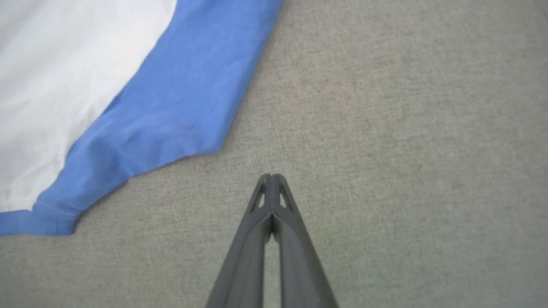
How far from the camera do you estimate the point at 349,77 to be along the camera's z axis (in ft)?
0.495

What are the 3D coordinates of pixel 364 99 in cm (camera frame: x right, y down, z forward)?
(6.4, -3.8, 14.7)

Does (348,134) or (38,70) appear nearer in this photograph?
(348,134)

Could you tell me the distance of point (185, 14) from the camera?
156 millimetres

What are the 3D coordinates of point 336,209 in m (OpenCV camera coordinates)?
(0.041, 0.036, 0.136)

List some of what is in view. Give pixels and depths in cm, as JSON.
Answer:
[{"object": "blue sleeve", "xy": [180, 98], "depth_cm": 15.4}]

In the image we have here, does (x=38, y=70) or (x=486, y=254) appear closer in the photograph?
(x=486, y=254)

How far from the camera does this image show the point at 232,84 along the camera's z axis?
0.148m

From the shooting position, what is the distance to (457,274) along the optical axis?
129mm

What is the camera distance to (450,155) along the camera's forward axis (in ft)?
0.441

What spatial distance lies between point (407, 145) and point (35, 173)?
282mm

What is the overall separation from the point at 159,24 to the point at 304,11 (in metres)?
0.118

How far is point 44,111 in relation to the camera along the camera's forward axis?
165mm

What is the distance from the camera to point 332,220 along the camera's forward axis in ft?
0.444

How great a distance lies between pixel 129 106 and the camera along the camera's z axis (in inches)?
6.16

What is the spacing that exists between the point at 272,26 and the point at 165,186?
14.8 cm

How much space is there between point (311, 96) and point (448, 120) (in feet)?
0.301
